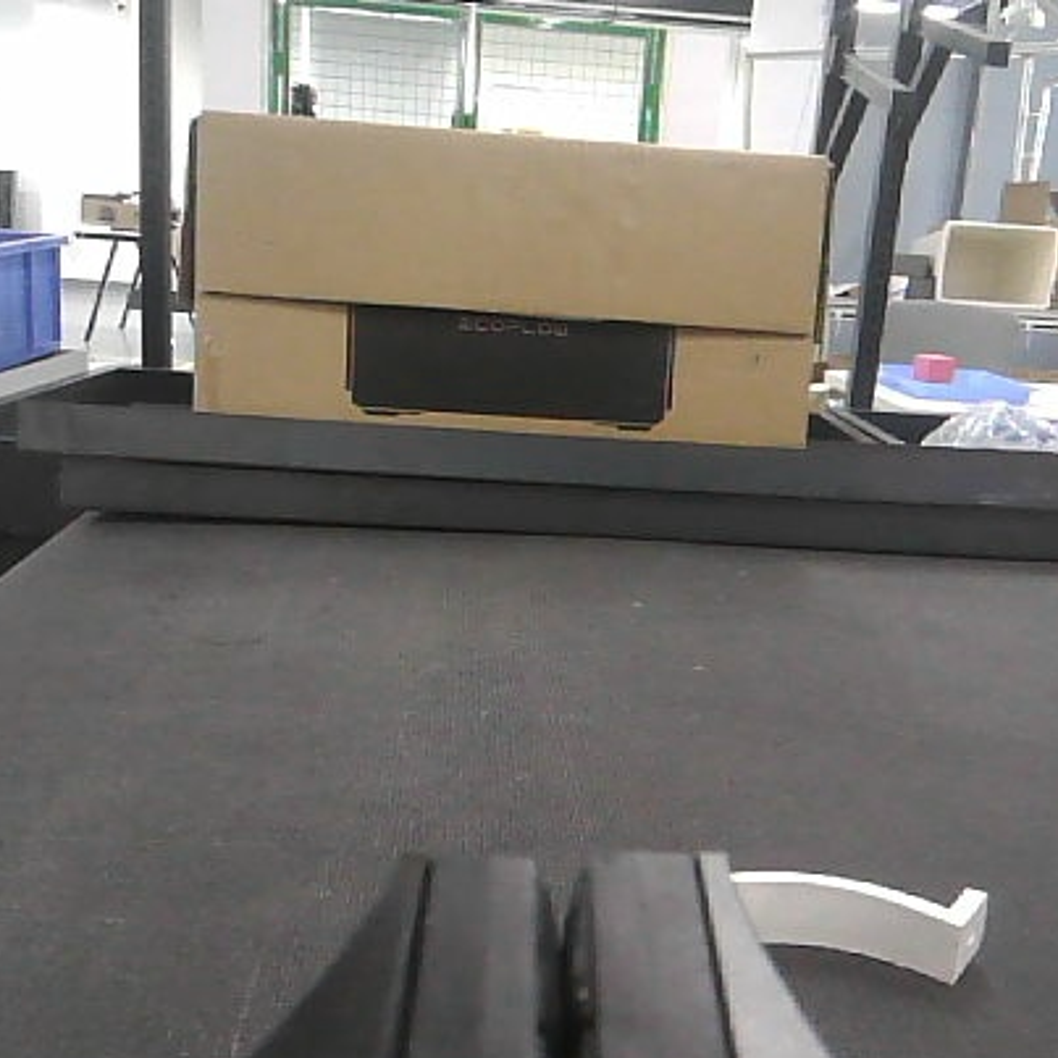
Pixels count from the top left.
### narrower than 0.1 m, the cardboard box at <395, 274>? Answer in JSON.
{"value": false}

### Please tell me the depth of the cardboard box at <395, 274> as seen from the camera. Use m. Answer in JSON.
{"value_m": 0.929}

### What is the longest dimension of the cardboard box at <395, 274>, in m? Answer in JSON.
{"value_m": 0.445}

